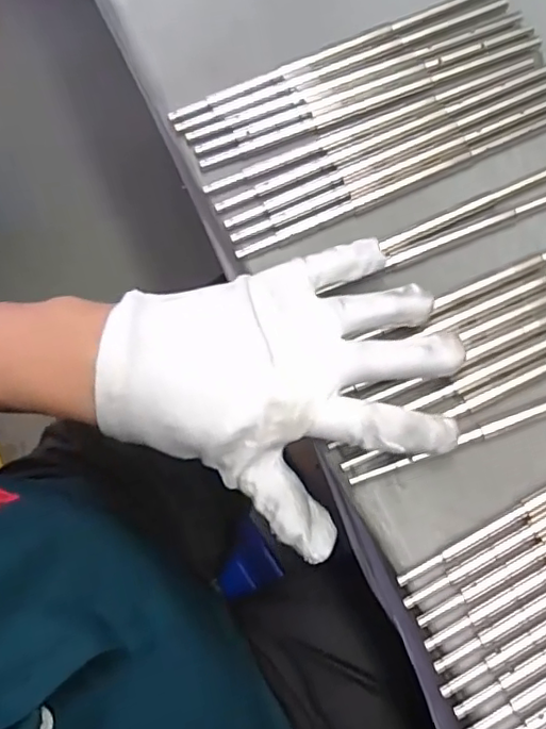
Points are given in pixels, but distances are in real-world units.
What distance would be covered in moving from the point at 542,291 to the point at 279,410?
0.506 feet

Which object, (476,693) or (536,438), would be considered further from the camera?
(536,438)

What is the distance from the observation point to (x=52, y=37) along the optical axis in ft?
5.009

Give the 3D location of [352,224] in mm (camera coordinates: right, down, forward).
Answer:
(47, -78, 346)

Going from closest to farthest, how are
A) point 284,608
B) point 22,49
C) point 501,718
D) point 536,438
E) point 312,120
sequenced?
point 501,718 → point 536,438 → point 312,120 → point 284,608 → point 22,49

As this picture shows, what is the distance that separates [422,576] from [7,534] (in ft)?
0.569

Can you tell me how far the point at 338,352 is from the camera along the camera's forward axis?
0.294 meters

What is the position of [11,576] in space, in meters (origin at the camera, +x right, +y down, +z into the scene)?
(-0.089, 0.075, 0.241)

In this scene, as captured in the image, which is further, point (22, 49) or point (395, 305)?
point (22, 49)

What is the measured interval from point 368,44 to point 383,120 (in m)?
0.053

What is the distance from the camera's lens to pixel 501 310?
312 mm

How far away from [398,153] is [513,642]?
26.3 centimetres

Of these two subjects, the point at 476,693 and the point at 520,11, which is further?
the point at 520,11

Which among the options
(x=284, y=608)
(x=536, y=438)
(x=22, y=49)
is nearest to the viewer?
(x=536, y=438)

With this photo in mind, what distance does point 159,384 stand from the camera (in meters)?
0.275

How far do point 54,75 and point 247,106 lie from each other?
4.577 feet

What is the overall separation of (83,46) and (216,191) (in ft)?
4.523

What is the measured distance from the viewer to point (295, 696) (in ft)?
1.427

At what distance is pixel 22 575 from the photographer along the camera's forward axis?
243 millimetres

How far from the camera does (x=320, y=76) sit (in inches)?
14.53

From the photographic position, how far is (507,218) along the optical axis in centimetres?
32.7

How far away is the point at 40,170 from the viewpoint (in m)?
1.714

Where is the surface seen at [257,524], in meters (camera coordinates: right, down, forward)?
(-0.010, 0.155, 0.613)
